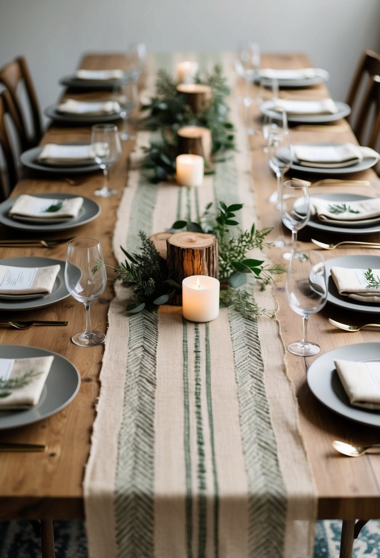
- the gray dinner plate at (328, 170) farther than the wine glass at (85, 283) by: 0.68m
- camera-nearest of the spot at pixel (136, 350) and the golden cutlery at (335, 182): the spot at pixel (136, 350)
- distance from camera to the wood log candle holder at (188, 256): 1.98m
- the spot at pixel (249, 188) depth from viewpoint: 2.52m
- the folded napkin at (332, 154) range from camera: 2.60m
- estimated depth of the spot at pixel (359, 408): 1.72m
